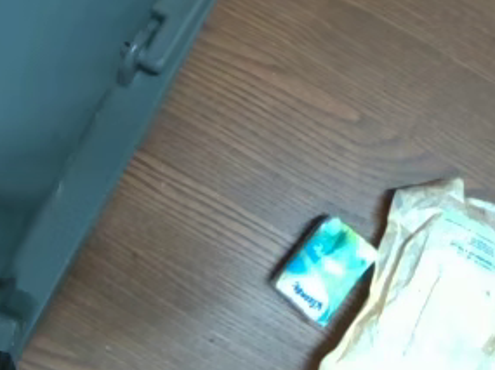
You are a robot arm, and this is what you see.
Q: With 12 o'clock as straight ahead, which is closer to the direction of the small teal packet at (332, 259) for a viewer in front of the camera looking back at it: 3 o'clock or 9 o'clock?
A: 9 o'clock.
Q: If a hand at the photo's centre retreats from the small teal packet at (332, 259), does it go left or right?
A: Left.
